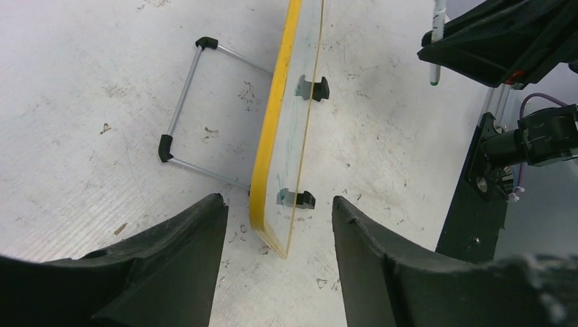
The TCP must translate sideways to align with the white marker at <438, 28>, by 14.8 centimeters to the right.
